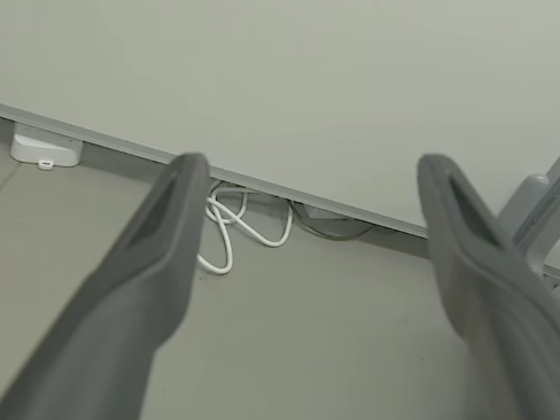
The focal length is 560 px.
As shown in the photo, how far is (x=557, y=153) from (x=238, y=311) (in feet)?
1.704

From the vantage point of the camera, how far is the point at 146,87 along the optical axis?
2.477 ft

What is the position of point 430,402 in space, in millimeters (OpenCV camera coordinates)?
(201, 253, 763)

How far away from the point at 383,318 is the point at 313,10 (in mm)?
456

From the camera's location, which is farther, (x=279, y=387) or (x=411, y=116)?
(x=411, y=116)

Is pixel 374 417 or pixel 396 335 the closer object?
pixel 374 417

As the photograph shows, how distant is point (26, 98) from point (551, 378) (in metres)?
0.815

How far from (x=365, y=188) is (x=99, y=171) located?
15.72 inches

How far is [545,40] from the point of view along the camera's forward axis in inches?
27.25

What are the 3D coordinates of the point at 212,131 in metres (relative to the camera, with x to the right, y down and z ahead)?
(-0.093, -0.111, 0.798)

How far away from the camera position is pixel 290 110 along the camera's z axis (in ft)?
2.532

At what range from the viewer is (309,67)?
28.64 inches

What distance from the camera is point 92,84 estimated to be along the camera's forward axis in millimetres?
753

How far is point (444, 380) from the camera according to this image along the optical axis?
2.617 feet

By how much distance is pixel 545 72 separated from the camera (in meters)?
0.722

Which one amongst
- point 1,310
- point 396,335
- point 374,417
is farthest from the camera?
point 396,335

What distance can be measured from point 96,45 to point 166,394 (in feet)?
1.401

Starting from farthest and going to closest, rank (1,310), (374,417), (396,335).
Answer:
(396,335) → (374,417) → (1,310)

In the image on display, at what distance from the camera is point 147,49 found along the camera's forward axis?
28.28 inches

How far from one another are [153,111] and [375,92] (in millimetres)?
307

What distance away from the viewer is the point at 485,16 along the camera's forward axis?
2.209 feet

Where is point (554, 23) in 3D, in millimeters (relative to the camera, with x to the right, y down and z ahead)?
(358, -240, 677)

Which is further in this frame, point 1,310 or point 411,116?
point 411,116
